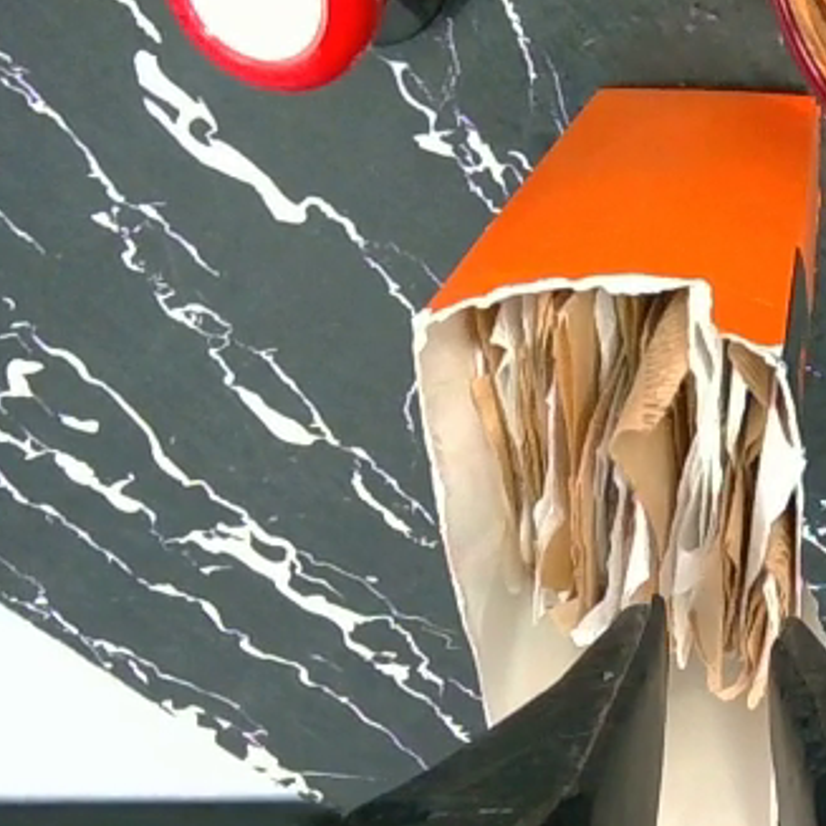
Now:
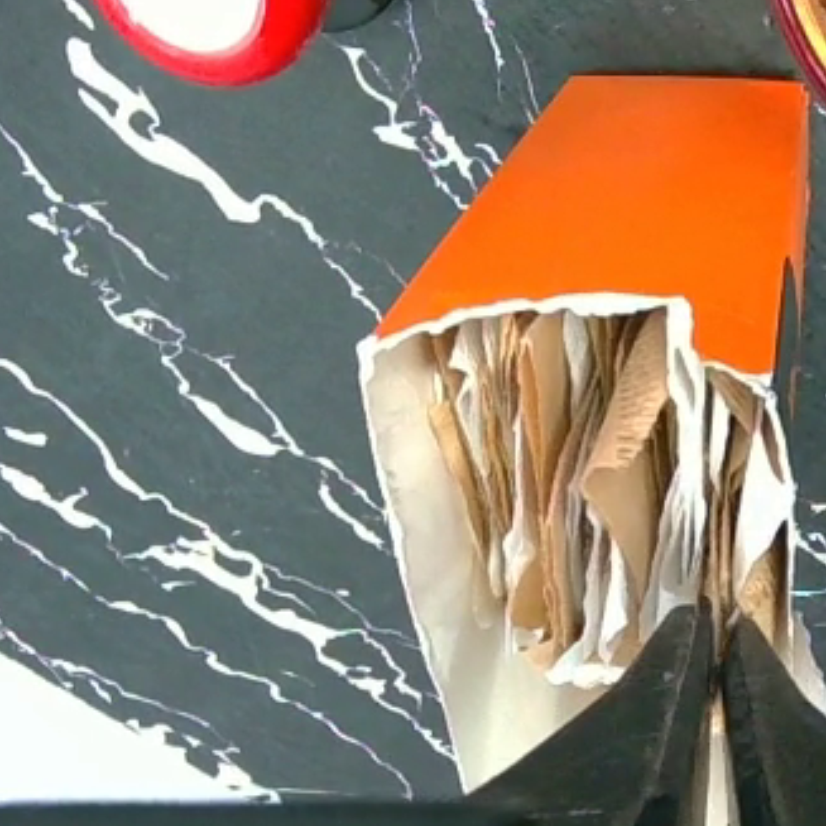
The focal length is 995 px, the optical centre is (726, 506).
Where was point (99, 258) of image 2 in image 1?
[156, 256]
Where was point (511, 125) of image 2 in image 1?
[542, 134]
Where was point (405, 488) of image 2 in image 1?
[448, 452]
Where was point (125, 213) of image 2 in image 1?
[181, 212]
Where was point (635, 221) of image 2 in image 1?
[654, 214]
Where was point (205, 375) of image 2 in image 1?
[249, 367]
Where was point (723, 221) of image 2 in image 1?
[735, 216]
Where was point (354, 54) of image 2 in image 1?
[398, 67]
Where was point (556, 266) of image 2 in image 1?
[590, 250]
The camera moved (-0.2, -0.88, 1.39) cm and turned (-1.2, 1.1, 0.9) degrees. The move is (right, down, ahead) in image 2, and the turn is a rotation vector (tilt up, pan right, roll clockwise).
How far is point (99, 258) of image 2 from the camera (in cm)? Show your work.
Same point in image 1: (156, 256)
Lens distortion: too large to triangulate
Depth ≈ 25.7 cm
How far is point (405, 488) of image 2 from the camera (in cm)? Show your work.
Same point in image 1: (448, 452)
Lens distortion: small
Without the rotation = (448, 452) rotated by (1.2, -1.1, -0.9) degrees = (426, 435)
Shift in y = 435 − 488 = -53 px
Pixels from centre = 435 − 506 = -71 px
Depth = (focal length × move down − pixels from centre × move ahead) / shift = (995 × (-0.88) − (-71) × 1.39) / (-53) = (-875.6 − (-98.69)) / (-53) = -776.91 / (-53) = 14.7 cm
